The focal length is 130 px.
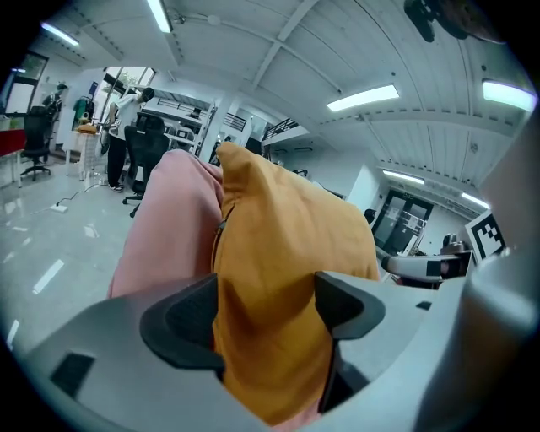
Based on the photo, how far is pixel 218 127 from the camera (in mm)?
2411

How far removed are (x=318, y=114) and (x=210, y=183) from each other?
3.646 metres

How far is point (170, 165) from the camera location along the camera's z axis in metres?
0.141

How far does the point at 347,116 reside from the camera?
211.0cm

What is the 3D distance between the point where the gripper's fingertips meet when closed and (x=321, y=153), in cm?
509.6

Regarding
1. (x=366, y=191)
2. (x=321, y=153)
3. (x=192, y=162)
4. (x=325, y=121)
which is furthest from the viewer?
(x=321, y=153)

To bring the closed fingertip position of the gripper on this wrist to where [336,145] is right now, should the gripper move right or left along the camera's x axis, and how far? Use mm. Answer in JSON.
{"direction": "right", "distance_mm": 2161}

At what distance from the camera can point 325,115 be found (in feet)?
8.107

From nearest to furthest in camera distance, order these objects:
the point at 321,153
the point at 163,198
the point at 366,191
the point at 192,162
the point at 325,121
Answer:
the point at 163,198 → the point at 192,162 → the point at 325,121 → the point at 366,191 → the point at 321,153

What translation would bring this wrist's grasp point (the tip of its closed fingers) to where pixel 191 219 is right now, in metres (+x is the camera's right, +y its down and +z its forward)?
(-0.103, -0.046, 0.033)

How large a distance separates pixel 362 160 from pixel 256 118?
755.3 centimetres

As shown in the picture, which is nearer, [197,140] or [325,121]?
[197,140]

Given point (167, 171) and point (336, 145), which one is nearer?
point (167, 171)

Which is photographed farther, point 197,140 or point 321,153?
point 321,153

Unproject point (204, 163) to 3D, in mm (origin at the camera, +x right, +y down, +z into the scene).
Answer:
(-111, -88, 199)

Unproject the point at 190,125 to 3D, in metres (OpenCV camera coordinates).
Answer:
(-1.622, -1.849, 2.085)

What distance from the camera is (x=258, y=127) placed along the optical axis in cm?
776.0

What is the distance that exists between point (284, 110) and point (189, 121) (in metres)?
2.231

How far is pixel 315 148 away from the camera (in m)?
4.511

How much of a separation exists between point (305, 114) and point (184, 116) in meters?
2.856

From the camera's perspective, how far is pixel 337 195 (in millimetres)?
3518

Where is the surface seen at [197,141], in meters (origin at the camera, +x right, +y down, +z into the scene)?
(-1.339, -1.369, 2.021)

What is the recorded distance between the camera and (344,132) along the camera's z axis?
2.722 m

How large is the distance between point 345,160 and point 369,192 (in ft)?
4.301

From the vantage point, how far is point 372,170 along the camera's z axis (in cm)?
313.5

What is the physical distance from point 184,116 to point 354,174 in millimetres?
4253
